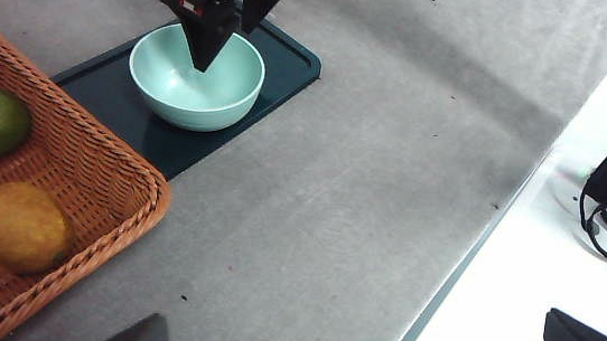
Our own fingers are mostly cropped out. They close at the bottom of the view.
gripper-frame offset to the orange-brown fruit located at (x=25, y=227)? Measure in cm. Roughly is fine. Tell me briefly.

Move the gripper 23cm left, 7cm down and 22cm forward.

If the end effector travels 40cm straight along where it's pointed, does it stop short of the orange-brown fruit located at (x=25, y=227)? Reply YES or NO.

NO.

